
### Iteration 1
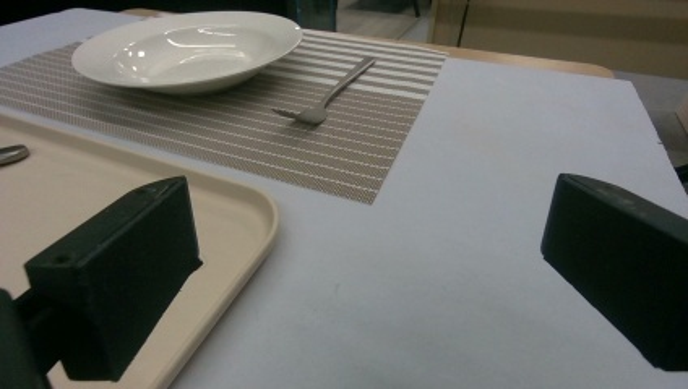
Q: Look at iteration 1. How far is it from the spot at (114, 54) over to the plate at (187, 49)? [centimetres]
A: 8

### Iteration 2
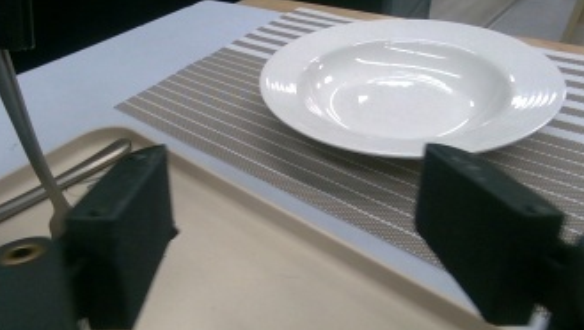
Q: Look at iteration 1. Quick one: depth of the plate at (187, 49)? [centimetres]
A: 40
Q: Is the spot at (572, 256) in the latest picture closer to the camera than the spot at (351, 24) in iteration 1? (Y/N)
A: Y
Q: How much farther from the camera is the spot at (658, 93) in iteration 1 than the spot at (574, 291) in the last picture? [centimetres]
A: 188
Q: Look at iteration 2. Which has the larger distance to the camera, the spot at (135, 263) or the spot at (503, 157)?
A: spot at (503, 157)
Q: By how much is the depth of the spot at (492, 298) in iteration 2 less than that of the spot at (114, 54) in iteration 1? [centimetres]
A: 26
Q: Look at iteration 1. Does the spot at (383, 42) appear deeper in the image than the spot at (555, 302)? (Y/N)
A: Y
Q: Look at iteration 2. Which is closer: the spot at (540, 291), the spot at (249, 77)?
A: spot at (540, 291)
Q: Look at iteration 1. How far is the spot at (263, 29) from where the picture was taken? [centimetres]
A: 39
